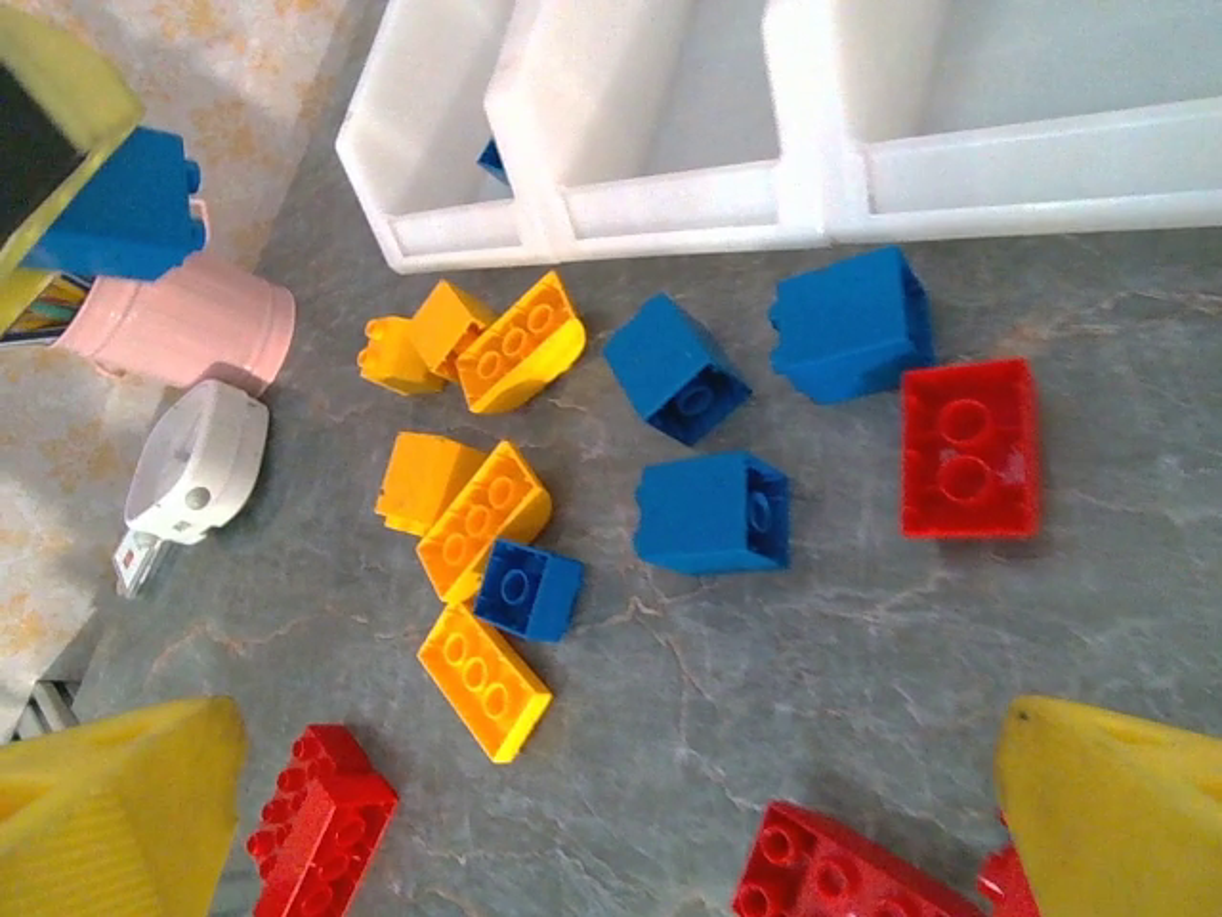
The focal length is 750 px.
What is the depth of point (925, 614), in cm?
21.3
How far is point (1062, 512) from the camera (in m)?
0.200
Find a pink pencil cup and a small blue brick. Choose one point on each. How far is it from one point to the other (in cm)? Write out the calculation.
Pink pencil cup: pixel (193, 325), depth ≈ 45.2 cm
Small blue brick: pixel (680, 383), depth ≈ 25.0 cm
Offset in the image plane ≈ 28.5 cm
Depth offset = 45.2 − 25.0 = 20.2 cm
Distance = √(offset in the image plane² + depth offset²) = √(28.5² + 20.2²) = 34.9 cm
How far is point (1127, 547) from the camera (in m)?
0.189
